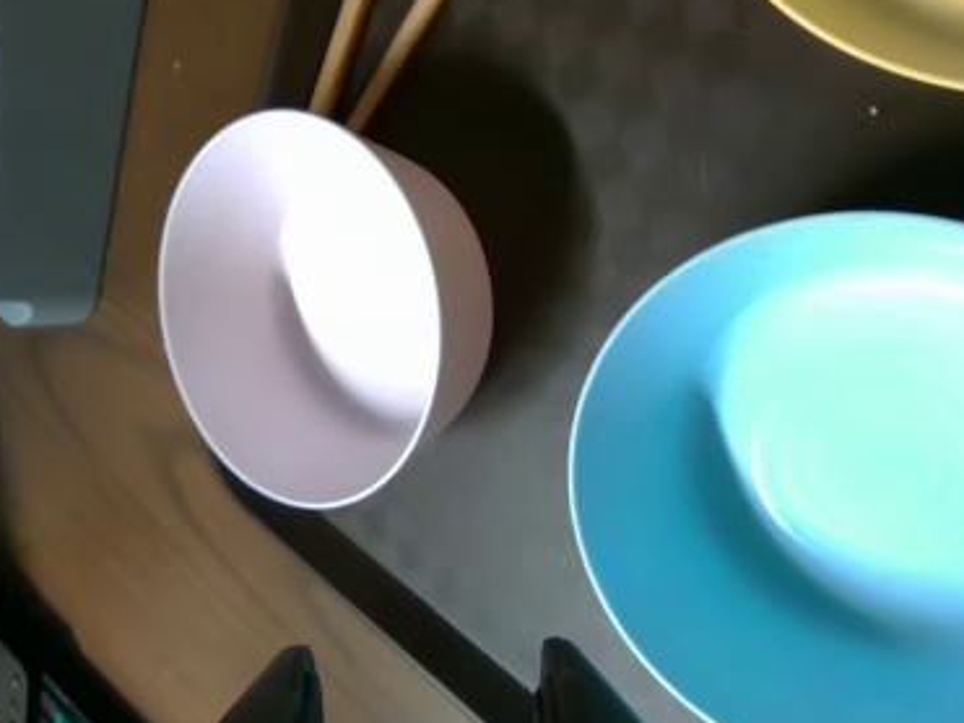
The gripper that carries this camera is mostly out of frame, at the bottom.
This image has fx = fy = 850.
### Which way, and how far, should the hand shift sideways to be centered on the light blue bowl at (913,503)?
(1) right by 119 mm (2) left by 119 mm
(1)

### Would moving the gripper 60 mm in its pointing direction leave it still before the light blue bowl?
(1) No (2) Yes
(2)

